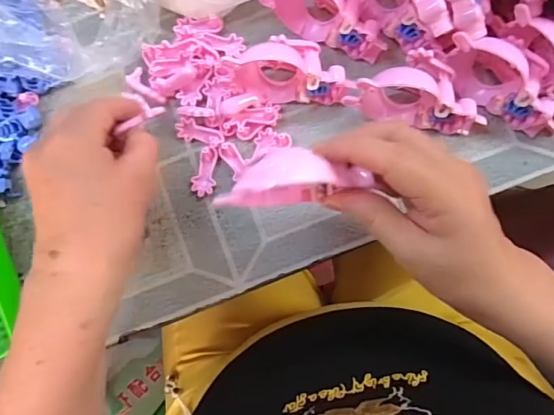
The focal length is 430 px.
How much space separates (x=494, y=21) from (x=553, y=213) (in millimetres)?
383

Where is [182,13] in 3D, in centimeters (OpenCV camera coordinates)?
(-7.9, -16.3, 35.6)

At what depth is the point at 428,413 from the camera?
22.2 cm

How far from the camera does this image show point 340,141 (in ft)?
0.765

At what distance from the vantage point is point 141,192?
28.9 cm

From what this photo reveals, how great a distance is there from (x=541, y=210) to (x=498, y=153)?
347 millimetres

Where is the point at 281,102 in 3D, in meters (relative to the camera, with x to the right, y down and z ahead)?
(0.004, -0.086, 0.347)

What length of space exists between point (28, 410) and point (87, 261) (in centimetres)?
8.7

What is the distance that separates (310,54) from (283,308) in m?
0.309

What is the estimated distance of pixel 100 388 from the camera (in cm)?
29.1

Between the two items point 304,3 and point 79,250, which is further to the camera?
point 304,3

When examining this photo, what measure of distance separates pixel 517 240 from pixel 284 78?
48.8 cm

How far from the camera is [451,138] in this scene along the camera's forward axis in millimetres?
342

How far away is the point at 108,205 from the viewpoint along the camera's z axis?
10.11 inches

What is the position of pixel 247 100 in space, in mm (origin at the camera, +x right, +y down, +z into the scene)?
(-23, -86, 342)

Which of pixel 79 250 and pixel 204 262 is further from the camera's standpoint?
pixel 204 262

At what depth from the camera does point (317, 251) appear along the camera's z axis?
347 millimetres

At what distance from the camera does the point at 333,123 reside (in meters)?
0.350

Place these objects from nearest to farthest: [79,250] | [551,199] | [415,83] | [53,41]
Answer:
1. [79,250]
2. [415,83]
3. [53,41]
4. [551,199]

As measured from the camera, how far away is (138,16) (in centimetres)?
34.9

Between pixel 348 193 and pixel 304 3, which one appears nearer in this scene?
pixel 348 193

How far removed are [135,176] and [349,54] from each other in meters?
0.193

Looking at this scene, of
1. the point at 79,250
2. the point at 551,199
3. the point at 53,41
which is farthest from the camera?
the point at 551,199
